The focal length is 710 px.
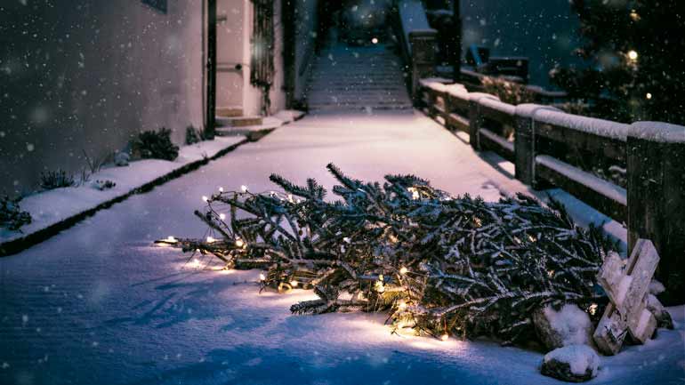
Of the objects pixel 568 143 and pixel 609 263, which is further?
pixel 568 143

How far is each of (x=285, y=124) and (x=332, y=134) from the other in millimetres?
2874

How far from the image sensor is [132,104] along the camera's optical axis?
979cm

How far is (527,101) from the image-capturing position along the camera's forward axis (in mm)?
13922

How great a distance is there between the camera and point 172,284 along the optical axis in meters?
4.46

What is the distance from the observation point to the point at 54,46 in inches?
284

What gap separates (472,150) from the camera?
11664mm

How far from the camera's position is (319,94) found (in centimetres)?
2256

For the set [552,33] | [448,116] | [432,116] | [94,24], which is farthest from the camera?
[552,33]

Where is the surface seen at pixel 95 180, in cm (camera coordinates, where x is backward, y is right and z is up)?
(-773, -267, 13)

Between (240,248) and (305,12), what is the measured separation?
20.7 m

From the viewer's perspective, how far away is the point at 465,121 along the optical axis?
505 inches

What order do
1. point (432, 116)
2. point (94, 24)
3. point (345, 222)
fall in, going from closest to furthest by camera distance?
point (345, 222) < point (94, 24) < point (432, 116)

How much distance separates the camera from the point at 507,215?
157 inches

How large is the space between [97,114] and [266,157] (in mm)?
3273

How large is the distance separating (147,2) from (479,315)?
822 centimetres

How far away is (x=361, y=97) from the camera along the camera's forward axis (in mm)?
22047

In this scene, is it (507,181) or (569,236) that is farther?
(507,181)

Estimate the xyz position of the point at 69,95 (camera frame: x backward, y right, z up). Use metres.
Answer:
(-7.67, -2.93, 1.04)

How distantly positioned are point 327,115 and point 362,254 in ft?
51.9

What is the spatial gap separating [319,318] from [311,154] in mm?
7762

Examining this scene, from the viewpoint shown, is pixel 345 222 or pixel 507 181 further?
pixel 507 181

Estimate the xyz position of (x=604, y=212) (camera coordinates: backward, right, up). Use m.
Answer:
(-5.30, 1.94, -0.15)
